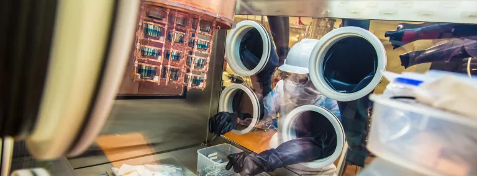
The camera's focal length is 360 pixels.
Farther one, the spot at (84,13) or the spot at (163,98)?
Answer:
spot at (163,98)
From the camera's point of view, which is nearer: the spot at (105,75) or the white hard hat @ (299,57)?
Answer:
spot at (105,75)
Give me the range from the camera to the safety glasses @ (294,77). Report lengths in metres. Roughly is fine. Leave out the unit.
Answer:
1.6
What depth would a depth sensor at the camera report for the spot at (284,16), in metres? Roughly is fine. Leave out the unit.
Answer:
1.6
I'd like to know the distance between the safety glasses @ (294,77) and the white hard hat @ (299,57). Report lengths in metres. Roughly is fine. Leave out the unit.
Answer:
0.1
